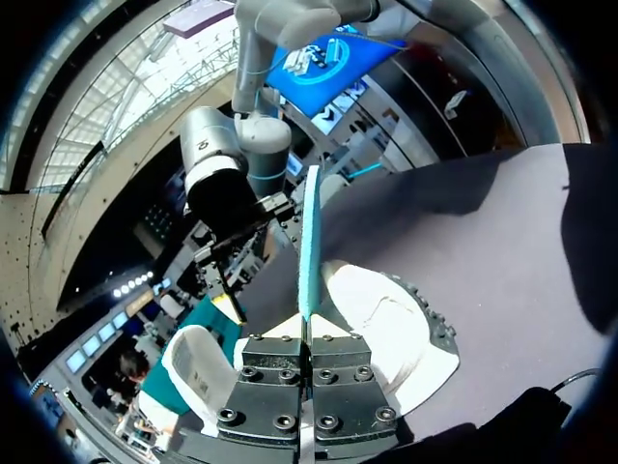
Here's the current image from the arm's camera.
From the camera's viewpoint, the closer of point (424, 88) and point (337, 137) is point (424, 88).
The scene depth at point (270, 345) is 8 cm.
The range from the camera to point (268, 354) is 7 cm.
Point (203, 89) appears at a camera distance of 375 cm.
Taking depth into account, point (270, 345) and point (337, 137) are 481 cm apart.
In the real scene, point (174, 130) and point (268, 354) are separated by 585 cm, point to point.
